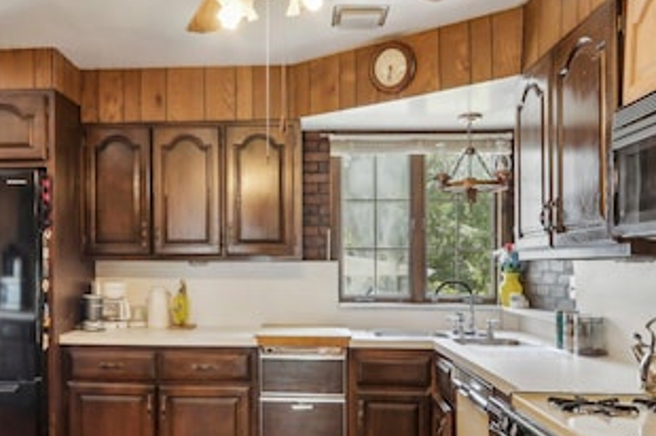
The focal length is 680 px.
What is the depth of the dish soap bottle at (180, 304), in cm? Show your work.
Edge pixels: (180, 280), (182, 328)
Actual span ≈ 29.4 cm
Span in the image = √((182 - 180)² + (328 - 280)²) = 48 px
Distance from the camera = focal length × actual span / span in the image = 680 × 29.4 / 48 = 416.5 cm
